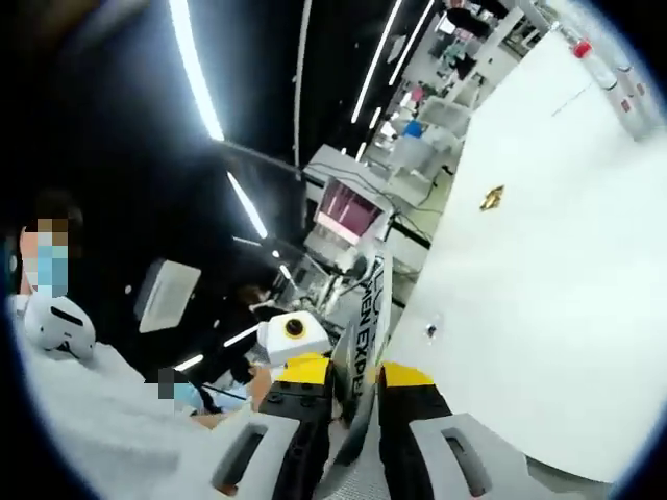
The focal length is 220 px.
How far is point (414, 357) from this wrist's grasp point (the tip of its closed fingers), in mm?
306

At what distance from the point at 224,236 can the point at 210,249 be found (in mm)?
339

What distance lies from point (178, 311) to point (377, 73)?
609.7 cm

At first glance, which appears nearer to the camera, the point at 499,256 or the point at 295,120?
the point at 499,256

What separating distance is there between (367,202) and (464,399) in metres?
0.624

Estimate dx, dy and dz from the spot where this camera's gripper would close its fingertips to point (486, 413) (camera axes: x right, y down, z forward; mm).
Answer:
(144, 116, 38)

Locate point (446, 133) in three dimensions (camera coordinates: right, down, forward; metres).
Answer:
(1.074, -1.378, 1.925)

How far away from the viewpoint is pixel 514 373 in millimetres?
165

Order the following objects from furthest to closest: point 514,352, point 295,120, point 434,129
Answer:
point 295,120 > point 434,129 > point 514,352

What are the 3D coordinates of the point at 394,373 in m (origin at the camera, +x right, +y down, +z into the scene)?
(0.021, 0.051, 0.088)

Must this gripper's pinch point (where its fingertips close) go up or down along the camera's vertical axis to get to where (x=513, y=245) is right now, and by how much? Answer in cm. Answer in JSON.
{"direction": "up", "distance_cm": 8.0}

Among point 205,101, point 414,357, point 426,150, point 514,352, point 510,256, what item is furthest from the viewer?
point 426,150

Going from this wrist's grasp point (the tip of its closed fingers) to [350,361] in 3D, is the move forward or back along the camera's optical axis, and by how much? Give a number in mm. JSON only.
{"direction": "back", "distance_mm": 32}

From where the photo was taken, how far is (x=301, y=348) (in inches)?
9.02

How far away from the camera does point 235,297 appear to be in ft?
13.929

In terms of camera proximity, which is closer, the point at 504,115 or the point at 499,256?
the point at 499,256

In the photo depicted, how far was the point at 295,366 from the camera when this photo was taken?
0.303 ft

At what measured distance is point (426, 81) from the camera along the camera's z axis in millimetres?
3688

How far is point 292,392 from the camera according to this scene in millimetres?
70

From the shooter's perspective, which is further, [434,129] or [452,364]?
[434,129]

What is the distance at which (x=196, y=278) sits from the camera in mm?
2363

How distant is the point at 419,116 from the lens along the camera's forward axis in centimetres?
159.8

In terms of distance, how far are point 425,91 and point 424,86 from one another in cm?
12.5

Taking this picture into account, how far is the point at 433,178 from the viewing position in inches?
95.84

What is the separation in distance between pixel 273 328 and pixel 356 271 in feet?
1.463

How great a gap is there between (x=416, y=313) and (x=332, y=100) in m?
4.572

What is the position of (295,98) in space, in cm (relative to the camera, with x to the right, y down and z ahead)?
(-77.9, -243.7, 257.5)
